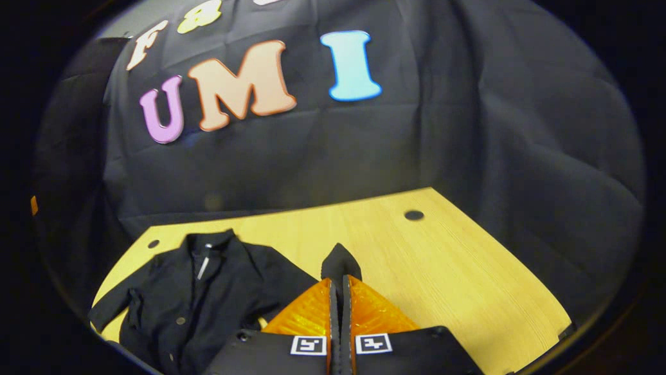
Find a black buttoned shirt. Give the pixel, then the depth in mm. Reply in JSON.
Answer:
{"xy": [197, 301], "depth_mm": 284}

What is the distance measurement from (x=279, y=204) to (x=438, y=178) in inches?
23.24

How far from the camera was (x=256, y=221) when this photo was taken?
1.950 feet

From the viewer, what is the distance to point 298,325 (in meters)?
0.081

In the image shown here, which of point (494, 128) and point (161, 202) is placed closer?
point (494, 128)

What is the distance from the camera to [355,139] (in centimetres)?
66.5

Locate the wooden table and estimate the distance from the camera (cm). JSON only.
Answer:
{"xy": [441, 275], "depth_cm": 31.5}

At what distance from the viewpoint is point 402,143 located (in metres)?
0.659

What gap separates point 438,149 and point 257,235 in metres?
0.652

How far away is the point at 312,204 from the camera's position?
29.64 inches

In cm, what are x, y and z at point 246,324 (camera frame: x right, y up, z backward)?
(-14.0, -24.3, -24.8)

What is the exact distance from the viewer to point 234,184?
73.0 centimetres

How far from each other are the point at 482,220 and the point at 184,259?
3.544 feet

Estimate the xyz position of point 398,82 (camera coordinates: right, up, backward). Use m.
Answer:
(0.206, 0.387, -0.585)

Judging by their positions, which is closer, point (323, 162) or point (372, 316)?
point (372, 316)

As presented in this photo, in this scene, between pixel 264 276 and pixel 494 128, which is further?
pixel 494 128

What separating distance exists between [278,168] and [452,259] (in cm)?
60.5

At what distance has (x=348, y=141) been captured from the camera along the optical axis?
66.8cm

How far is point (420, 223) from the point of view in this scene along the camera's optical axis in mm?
487
